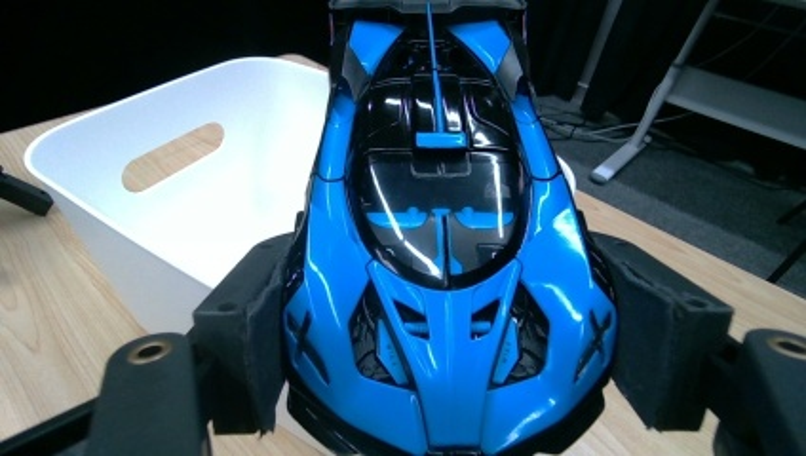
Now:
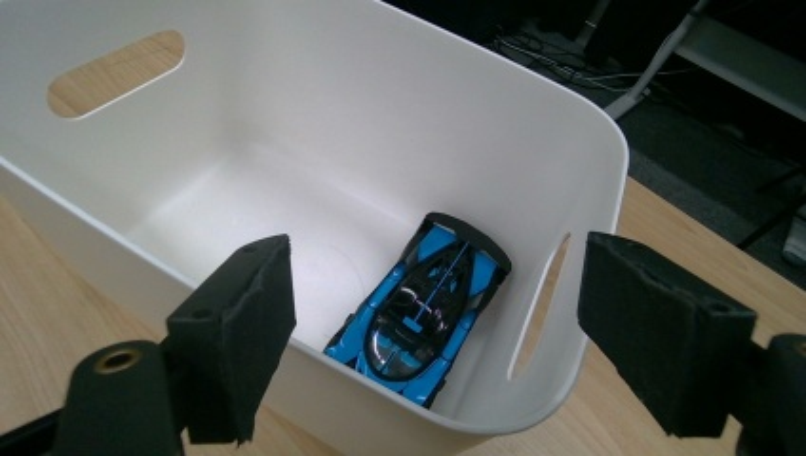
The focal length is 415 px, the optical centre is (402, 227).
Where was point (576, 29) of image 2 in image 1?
[570, 91]
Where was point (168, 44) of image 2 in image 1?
[205, 137]
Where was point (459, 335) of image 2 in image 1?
hidden
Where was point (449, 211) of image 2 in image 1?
hidden
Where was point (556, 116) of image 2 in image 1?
hidden
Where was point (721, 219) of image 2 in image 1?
[746, 253]
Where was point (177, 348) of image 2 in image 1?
on the gripper
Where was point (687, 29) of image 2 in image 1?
[673, 80]
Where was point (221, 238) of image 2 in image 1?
hidden
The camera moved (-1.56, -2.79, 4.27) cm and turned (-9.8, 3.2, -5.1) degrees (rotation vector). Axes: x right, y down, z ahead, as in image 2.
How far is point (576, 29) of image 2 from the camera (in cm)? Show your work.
Same point in image 1: (570, 91)
Lens distortion: small
Without the rotation = (570, 91) rotated by (9.8, -3.2, 5.1) degrees = (569, 27)
Parallax in x = 569 - 576 = -7 px, too small to triangulate
Depth ≈ 197.8 cm
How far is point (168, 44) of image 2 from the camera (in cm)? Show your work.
Same point in image 1: (205, 137)
Lens distortion: small
Without the rotation = (205, 137) rotated by (9.8, -3.2, 5.1) degrees = (176, 35)
Parallax in y = 35 - 44 = -9 px, too small to triangulate
Depth ≈ 40.6 cm
